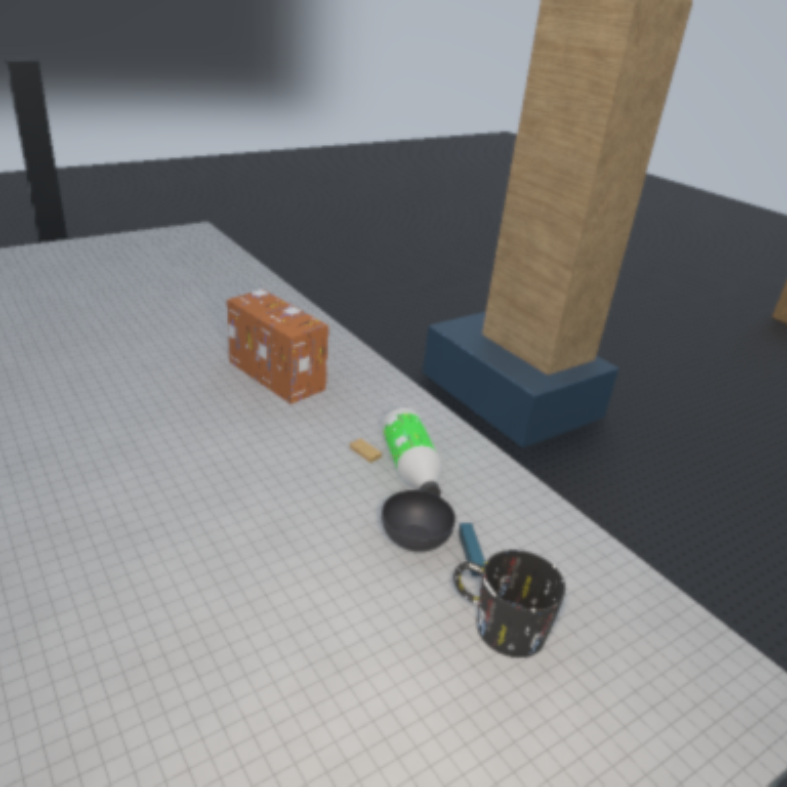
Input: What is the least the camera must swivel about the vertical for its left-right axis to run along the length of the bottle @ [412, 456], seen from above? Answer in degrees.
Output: roughly 76°
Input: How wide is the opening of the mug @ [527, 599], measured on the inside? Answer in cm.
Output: roughly 9 centimetres
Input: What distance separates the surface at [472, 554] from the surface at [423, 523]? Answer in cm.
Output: roughly 10 centimetres
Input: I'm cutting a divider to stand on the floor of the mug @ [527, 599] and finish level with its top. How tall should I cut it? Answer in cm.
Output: roughly 8 centimetres
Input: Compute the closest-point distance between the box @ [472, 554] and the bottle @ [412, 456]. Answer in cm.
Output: roughly 6 centimetres
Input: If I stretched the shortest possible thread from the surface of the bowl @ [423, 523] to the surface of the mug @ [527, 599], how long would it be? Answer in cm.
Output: roughly 6 centimetres
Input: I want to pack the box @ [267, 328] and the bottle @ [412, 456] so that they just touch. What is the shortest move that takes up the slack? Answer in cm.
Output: roughly 18 centimetres
